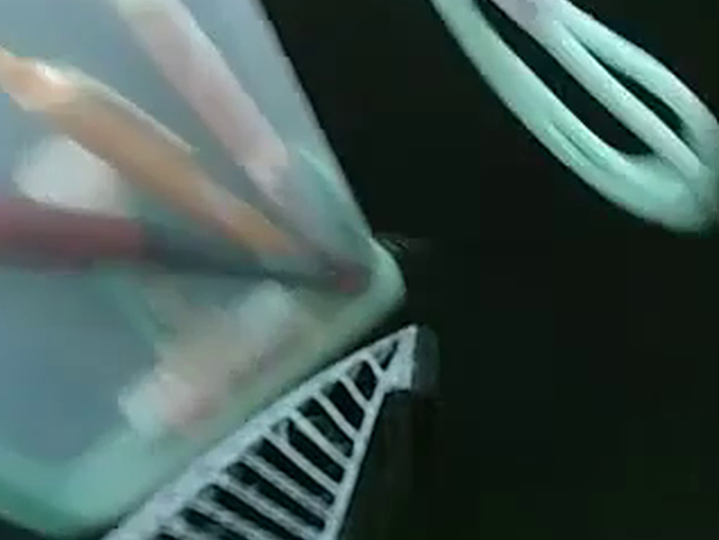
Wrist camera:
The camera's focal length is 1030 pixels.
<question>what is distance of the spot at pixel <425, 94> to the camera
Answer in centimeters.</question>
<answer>47.3 centimeters</answer>
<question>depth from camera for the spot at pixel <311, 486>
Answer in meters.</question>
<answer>0.111 meters</answer>
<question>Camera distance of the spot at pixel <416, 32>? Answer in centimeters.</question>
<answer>50.1 centimeters</answer>
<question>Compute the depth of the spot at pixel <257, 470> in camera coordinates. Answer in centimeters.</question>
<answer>11.1 centimeters</answer>
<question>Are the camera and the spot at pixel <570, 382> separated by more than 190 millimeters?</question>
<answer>yes</answer>
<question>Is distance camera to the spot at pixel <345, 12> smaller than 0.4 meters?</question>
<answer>no</answer>
